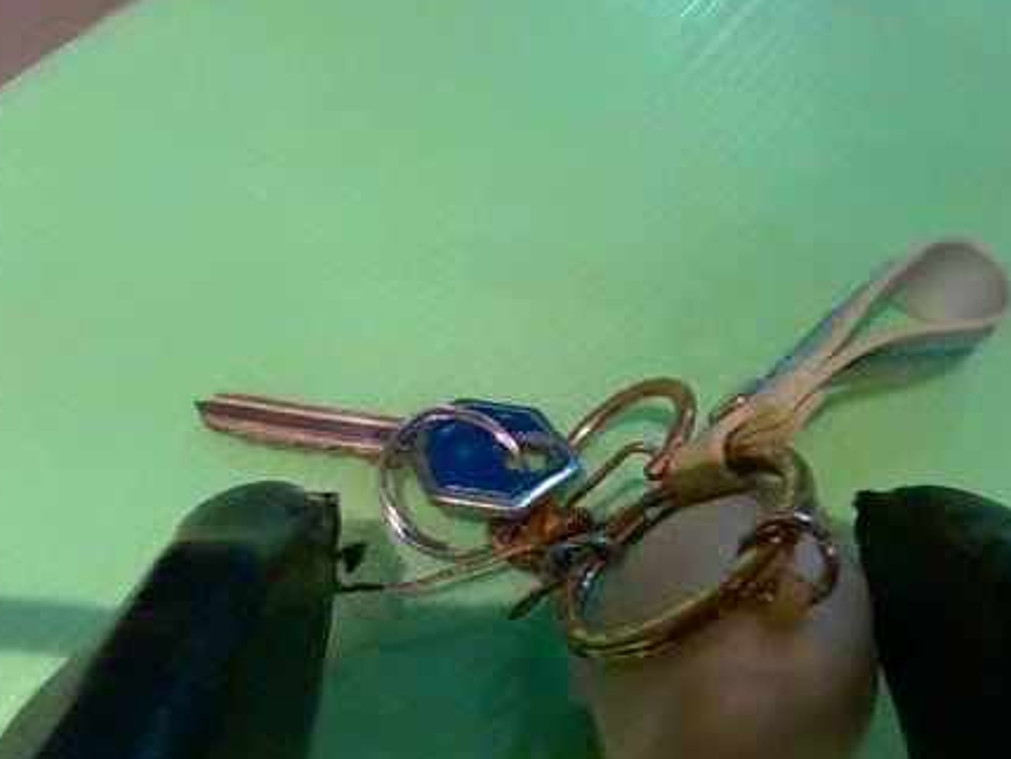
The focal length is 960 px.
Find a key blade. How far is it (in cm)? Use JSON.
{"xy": [234, 413], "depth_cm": 11.8}
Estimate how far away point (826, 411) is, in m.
0.131
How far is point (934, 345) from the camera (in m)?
0.136
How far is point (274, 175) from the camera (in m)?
0.141
